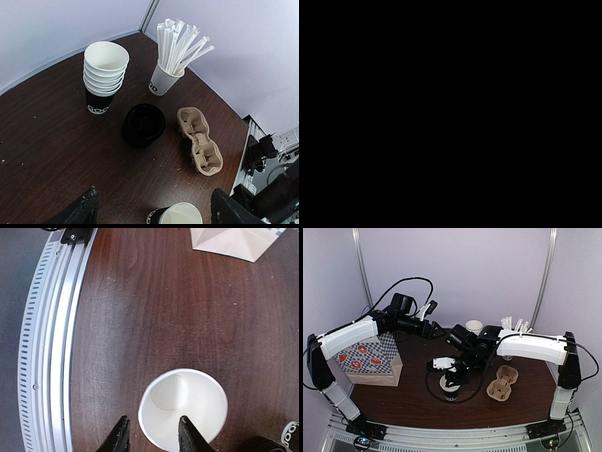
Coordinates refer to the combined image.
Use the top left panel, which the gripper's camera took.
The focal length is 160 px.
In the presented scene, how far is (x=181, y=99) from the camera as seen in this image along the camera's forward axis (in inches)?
21.82

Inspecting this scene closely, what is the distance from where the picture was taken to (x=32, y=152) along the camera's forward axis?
0.282 m

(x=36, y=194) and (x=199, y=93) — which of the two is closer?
(x=36, y=194)

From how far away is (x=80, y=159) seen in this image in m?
0.325

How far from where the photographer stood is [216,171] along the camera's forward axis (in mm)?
400

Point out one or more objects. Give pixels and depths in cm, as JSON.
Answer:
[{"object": "cup", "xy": [180, 216], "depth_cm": 27.1}]

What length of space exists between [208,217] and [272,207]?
297 millimetres

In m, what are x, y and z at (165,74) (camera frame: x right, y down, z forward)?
(0.035, -0.117, 0.430)

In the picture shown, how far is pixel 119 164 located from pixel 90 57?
0.811 feet

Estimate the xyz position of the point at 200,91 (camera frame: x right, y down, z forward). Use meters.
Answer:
(0.193, -0.104, 0.628)

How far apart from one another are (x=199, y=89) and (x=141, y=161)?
40.6 centimetres

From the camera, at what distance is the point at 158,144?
428mm

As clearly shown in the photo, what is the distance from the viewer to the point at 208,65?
0.682 m

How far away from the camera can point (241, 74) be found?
609mm

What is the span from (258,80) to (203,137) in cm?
41.0

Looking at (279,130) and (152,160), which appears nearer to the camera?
(152,160)

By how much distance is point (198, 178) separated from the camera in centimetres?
41.7

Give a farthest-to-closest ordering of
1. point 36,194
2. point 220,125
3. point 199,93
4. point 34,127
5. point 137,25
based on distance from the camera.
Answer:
point 137,25 > point 199,93 > point 220,125 > point 34,127 > point 36,194
